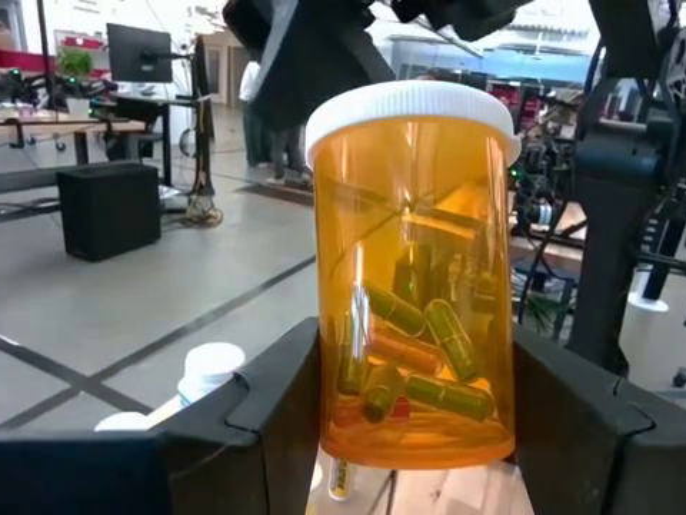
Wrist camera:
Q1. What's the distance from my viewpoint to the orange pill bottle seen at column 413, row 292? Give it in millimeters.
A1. 87

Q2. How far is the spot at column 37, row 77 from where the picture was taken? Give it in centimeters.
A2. 351.7

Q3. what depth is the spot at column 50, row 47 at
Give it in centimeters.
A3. 363.5

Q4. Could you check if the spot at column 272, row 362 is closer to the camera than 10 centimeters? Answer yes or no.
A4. Yes

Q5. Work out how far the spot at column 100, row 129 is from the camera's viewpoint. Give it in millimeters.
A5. 3414

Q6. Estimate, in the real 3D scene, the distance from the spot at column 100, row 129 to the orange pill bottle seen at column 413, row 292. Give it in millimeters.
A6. 3861

